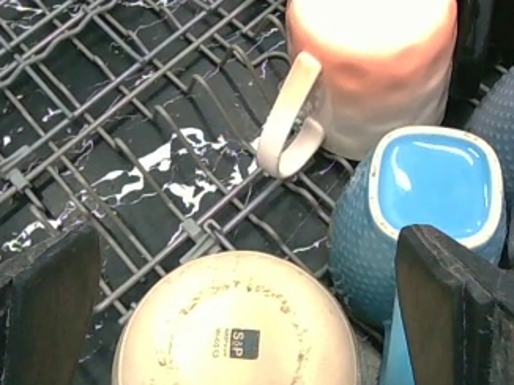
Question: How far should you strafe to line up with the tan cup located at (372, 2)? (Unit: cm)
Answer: 5.4 centimetres right or so.

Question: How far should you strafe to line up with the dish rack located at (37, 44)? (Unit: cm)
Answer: 15.9 centimetres left or so.

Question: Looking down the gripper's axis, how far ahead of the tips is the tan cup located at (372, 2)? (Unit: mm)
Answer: The tan cup located at (372, 2) is 161 millimetres ahead.

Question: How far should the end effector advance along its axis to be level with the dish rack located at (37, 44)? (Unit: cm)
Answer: Around 26.2 centimetres to go.

